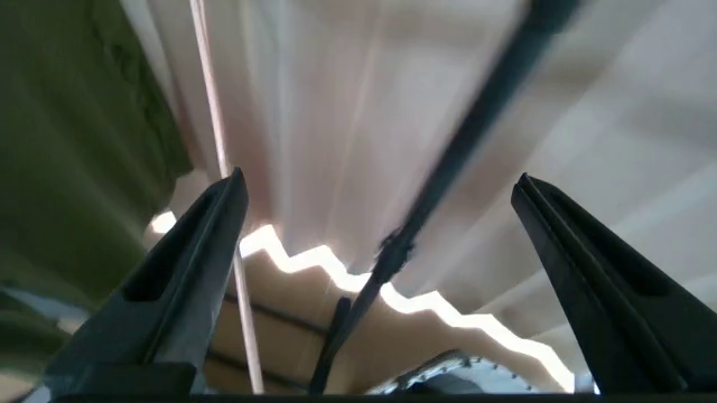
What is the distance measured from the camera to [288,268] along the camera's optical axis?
112.0 centimetres

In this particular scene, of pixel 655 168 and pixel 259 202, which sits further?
pixel 259 202

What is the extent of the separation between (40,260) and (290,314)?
0.706 m

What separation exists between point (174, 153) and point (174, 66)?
21.1cm

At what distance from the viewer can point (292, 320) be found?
1.061 metres

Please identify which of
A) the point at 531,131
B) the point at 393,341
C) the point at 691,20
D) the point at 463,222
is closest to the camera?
the point at 691,20

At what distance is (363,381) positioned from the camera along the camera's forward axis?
1.021m

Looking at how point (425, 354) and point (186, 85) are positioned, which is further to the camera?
point (425, 354)

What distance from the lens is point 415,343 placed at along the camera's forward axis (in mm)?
1088

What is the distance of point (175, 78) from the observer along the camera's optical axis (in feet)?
1.933

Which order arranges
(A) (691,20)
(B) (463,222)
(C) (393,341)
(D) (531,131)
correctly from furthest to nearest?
1. (C) (393,341)
2. (B) (463,222)
3. (D) (531,131)
4. (A) (691,20)

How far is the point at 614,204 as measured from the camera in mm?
593

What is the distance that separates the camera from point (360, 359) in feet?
3.432

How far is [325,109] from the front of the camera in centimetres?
56.4

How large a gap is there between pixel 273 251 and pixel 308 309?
20.2cm

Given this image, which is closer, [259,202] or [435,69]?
[435,69]

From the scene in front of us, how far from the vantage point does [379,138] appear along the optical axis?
592 mm

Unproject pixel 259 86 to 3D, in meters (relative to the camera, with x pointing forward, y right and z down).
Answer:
(0.555, -0.140, -0.171)

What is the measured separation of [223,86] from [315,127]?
0.154 metres

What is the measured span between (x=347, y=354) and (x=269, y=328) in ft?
0.764

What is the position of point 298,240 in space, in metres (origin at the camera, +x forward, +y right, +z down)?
(1.069, -0.156, 0.113)

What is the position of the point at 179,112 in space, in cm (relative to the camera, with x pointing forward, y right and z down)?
(66.6, -31.1, -15.9)

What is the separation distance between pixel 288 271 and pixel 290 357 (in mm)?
243
